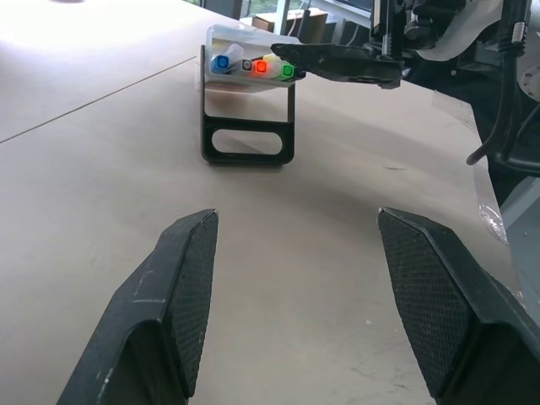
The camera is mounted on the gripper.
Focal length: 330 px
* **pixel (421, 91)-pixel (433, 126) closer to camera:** pixel (433, 126)
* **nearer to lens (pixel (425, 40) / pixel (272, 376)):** pixel (272, 376)
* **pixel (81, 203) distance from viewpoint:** 20 centimeters
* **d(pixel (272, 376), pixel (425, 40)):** 22 centimeters
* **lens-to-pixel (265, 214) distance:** 23 centimeters
